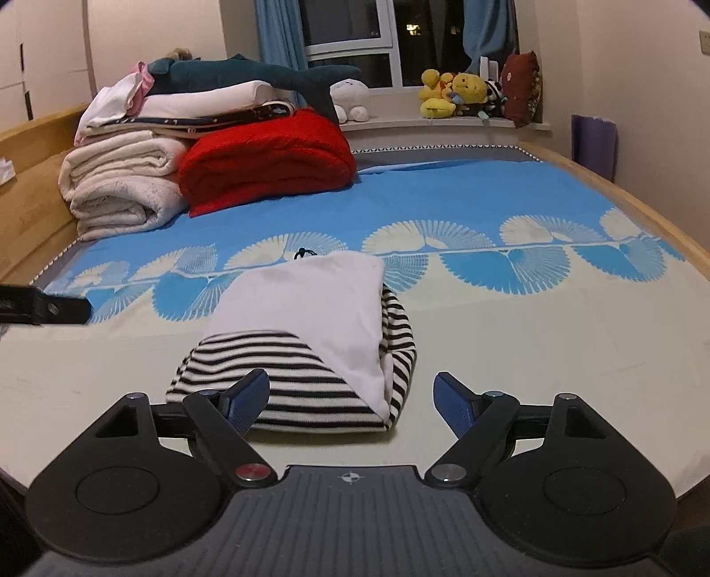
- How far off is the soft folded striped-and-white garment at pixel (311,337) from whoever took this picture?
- 36.3 centimetres
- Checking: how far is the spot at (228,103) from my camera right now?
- 88.6 centimetres
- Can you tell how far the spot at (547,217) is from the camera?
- 69.2 centimetres
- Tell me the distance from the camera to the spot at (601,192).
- 76.7 centimetres
